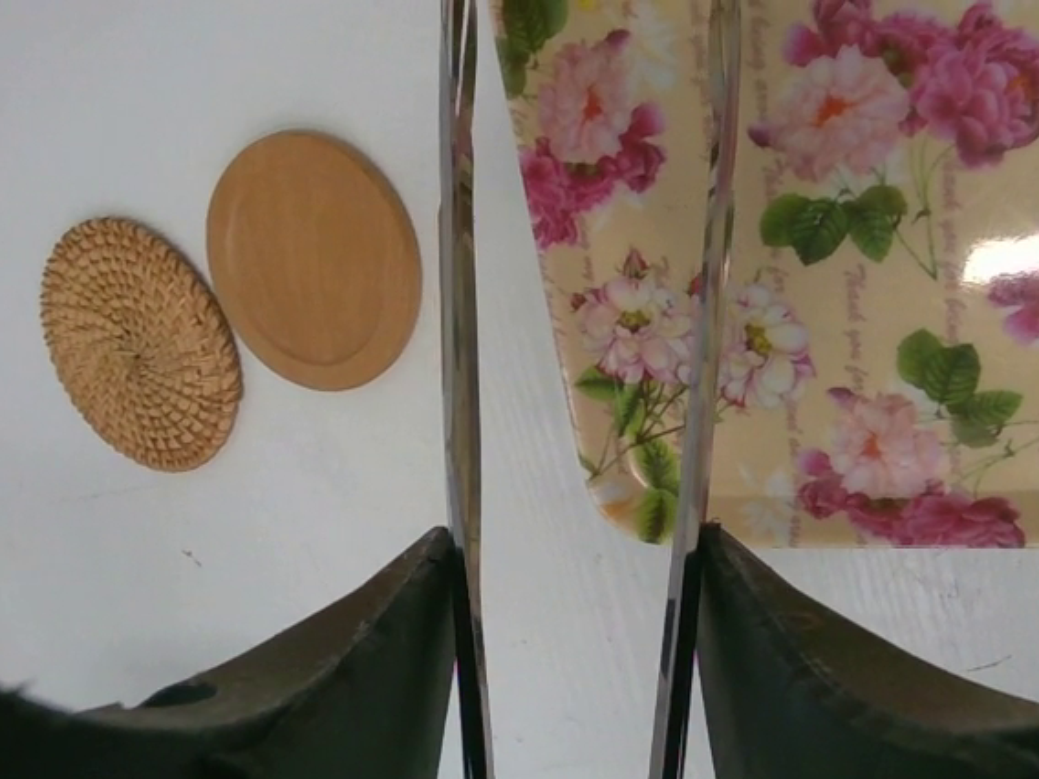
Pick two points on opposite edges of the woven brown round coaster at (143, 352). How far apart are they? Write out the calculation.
Real size: about 10.7 cm
Edge pixels: (72, 230), (207, 460)
Size in the image = sqrt((207 - 72)^2 + (460 - 230)^2) = 267 px
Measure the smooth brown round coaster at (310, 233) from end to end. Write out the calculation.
Real size: about 9.0 cm
Edge pixels: (313, 132), (313, 388)
Size in the image = 388 - 132 = 256 px
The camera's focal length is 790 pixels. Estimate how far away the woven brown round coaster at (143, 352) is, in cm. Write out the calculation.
Distance = focal length * real size / size in the image = 790 * 10.7 / 267 = 31.7 cm
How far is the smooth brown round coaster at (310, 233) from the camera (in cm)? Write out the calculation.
Distance = focal length * real size / size in the image = 790 * 9.0 / 256 = 27.8 cm
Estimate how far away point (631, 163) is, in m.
0.226
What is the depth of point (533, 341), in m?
0.260
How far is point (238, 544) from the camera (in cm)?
35.3
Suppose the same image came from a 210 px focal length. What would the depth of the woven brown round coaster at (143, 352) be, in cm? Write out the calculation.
Distance = focal length * real size / size in the image = 210 * 10.7 / 267 = 8.4 cm
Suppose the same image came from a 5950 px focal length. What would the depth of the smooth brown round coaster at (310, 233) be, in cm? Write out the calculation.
Distance = focal length * real size / size in the image = 5950 * 9.0 / 256 = 209.2 cm
